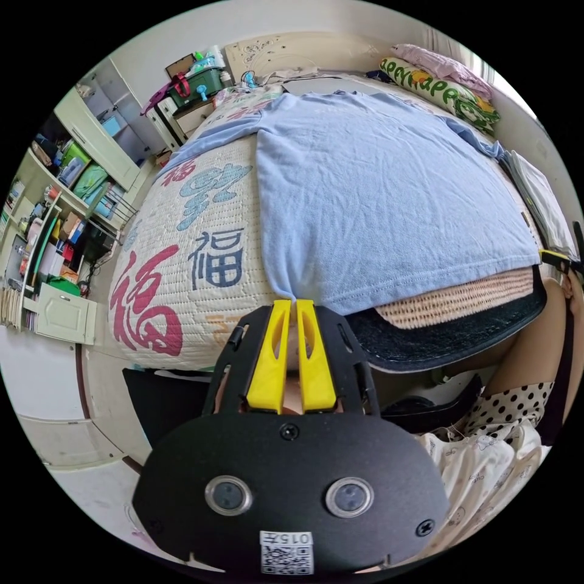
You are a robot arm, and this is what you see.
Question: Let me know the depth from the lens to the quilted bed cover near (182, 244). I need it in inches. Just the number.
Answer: 14.3

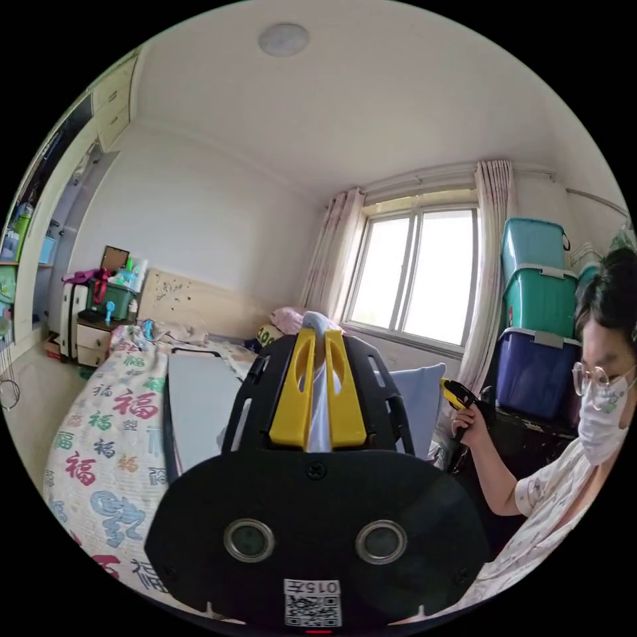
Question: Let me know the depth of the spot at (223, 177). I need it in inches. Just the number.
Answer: 117.2

